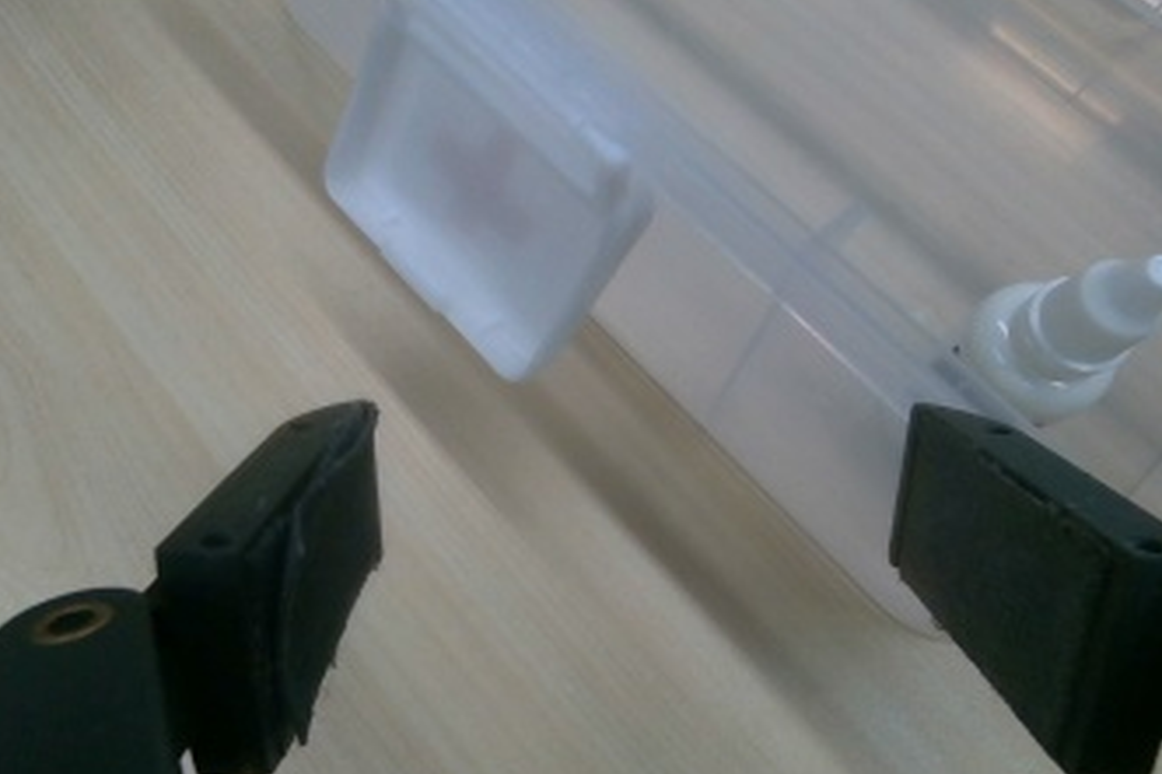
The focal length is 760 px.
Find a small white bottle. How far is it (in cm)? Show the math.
Location: (1048, 341)
Edge pixels: (1001, 392), (1132, 261)
Apparent size = sqrt((1132 - 1001)**2 + (392 - 261)**2) = 185 px
True size ~ 3.7 cm
Distance from the camera = focal length * true size / apparent size = 760 * 3.7 / 185 = 15.2 cm
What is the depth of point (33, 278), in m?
0.222
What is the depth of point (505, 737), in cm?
18.5
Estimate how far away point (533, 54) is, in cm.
12.4
